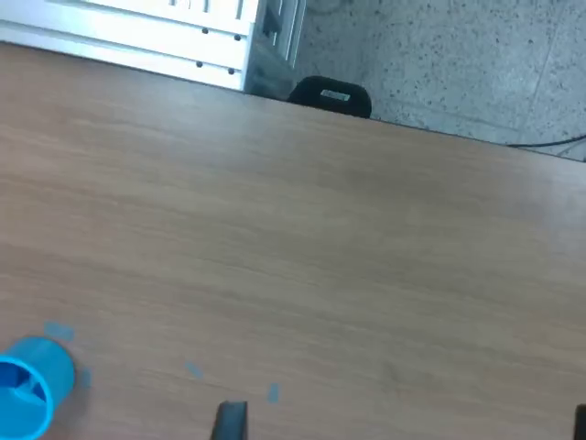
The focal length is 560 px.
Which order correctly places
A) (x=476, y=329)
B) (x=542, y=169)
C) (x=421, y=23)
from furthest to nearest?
(x=421, y=23) > (x=476, y=329) > (x=542, y=169)

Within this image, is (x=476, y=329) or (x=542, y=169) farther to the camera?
(x=476, y=329)

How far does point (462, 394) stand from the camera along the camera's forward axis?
2.049 feet

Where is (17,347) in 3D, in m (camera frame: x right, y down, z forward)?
(-0.291, 0.134, 0.601)

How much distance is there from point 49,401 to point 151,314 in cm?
13.0

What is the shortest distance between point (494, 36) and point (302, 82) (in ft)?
1.880

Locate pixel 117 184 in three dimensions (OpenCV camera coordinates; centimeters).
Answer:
(-18.6, -3.9, 59.8)

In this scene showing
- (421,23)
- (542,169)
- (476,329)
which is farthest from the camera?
(421,23)

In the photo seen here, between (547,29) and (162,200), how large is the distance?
98.9 centimetres

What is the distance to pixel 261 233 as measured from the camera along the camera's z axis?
0.600 m

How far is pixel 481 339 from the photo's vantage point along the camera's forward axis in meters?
0.610

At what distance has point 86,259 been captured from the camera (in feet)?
2.024

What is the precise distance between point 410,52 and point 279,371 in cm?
85.0

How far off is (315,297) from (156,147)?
23.4 centimetres

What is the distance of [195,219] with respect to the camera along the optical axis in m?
0.601

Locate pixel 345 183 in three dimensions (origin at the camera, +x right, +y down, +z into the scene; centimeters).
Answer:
(5.6, -4.0, 58.3)

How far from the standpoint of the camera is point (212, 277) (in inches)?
24.12

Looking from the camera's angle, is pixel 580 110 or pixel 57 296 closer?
pixel 57 296

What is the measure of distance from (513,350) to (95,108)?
0.511 metres

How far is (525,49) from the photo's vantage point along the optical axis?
1.215 m

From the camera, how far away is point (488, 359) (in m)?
0.615

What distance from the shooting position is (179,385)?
64.2 cm

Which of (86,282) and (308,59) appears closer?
(86,282)
